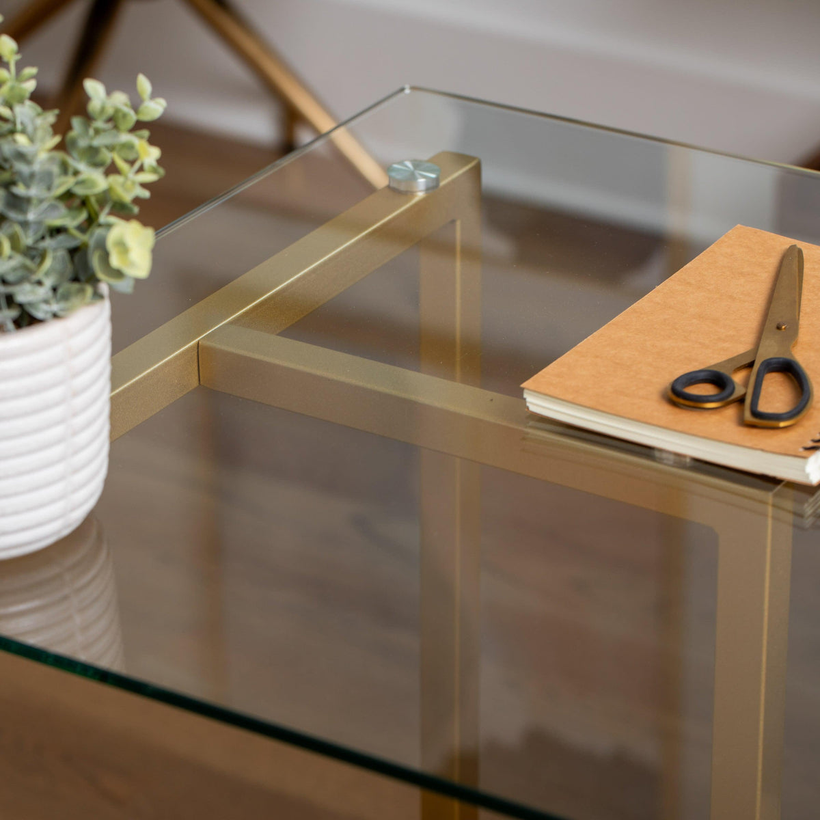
Prompt: Along the viewing direction, how far away is the black scissor handle located at (704, 380)?
Response: About 118 centimeters.

Prompt: What's the distance from my viewpoint to the metal bolt cap located at (413, 176)?
Response: About 153 centimeters.

Prompt: Please tell me the depth of the scissors located at (758, 358) as seen from the camera.
Response: About 118 centimeters.

Prompt: How far are the scissors located at (758, 358) and the gold scissor blade located at (784, 307) from each other?
Response: About 8 centimeters.

Prompt: How far does the point at (122, 526) lie from the point of view of this shot?
Response: About 113 centimeters.

Prompt: Camera distance of the gold scissor blade located at (784, 307)?
Response: About 125 centimeters.

